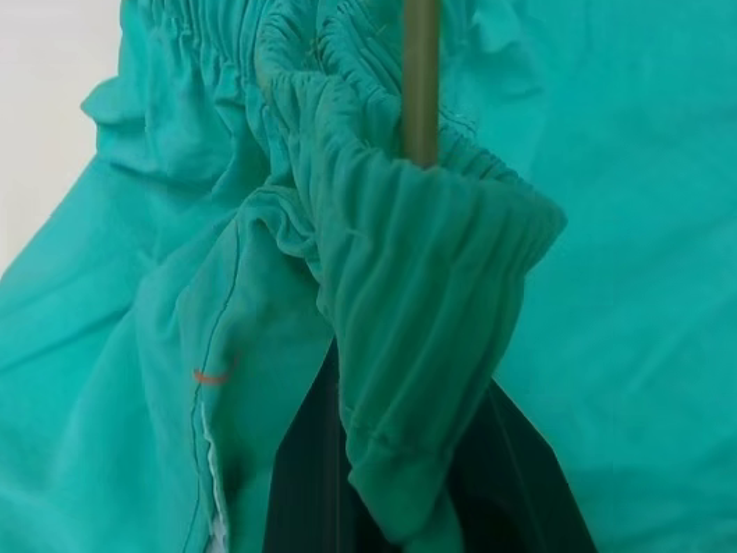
For this image, determine the depth of the spot at pixel (711, 114). Measure in cm.
13.7 cm.
For the log: distance between the spot at pixel (630, 105) and the spot at pixel (432, 372)? Measure in cm.
11.1 cm.
Check: the spot at pixel (493, 387) nearer than 10 cm to camera?
Yep.
please estimate depth for the spot at pixel (630, 105)
Measure in cm.
13.8 cm.
distance camera the spot at pixel (64, 272)
Measure in cm.
14.2 cm.
i need the depth for the spot at pixel (133, 178)
Measure in cm.
14.0 cm.
Is the spot at pixel (432, 372) out past 3 cm from the camera?
Yep.
